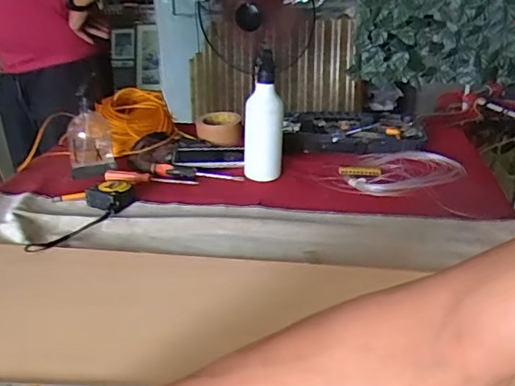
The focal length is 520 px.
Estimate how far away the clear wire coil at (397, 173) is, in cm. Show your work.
Opposite edges: (344, 179), (464, 168)
True span: about 23.6 cm
Span in the image = sqrt((464 - 344)^2 + (179 - 168)^2) = 121 px
Depth = focal length * true span / span in the image = 520 * 23.6 / 121 = 101.4 cm
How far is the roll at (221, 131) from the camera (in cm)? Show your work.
Opposite edges: (195, 129), (242, 129)
True span: about 10.8 cm
Span in the image = 242 - 195 = 47 px
Depth = focal length * true span / span in the image = 520 * 10.8 / 47 = 119.5 cm
